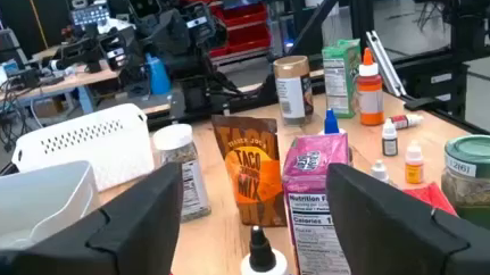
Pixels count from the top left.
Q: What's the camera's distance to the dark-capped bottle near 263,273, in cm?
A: 21 centimeters
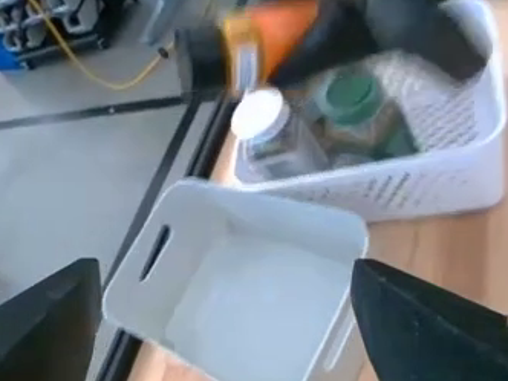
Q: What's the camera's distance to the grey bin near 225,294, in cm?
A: 44 centimeters
